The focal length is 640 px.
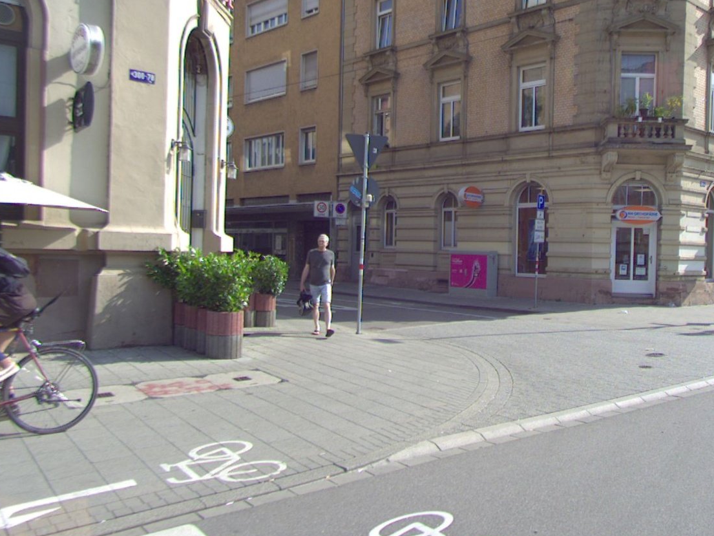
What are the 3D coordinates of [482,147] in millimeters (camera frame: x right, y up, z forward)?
(4336, 4003, 21697)

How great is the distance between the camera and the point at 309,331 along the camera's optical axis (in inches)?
467

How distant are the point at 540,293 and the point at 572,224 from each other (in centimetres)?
232

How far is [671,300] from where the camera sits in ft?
59.6

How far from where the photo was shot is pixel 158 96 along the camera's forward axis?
9832 mm

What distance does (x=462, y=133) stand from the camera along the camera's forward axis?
73.1 ft

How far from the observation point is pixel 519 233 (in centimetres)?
2108

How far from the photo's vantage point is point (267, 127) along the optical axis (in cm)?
3102

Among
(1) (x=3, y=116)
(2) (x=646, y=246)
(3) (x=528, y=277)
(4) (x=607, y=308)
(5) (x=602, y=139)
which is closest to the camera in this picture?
(1) (x=3, y=116)

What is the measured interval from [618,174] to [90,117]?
585 inches

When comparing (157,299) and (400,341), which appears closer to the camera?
(157,299)

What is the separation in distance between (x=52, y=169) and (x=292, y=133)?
20859 millimetres

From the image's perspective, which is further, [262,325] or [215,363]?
[262,325]

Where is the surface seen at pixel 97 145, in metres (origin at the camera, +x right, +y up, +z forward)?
(-3.62, 1.67, 9.50)

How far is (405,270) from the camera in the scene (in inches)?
956

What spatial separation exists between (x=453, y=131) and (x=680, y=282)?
931cm

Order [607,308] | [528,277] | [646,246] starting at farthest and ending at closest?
[646,246]
[528,277]
[607,308]

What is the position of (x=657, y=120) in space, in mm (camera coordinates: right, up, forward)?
(8624, 4063, 17504)

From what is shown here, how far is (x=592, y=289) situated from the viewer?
18.6m

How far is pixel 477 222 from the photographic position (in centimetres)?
2182

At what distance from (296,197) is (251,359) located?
2118cm

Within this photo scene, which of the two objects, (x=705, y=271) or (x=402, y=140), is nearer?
(x=705, y=271)

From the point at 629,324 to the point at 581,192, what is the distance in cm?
604
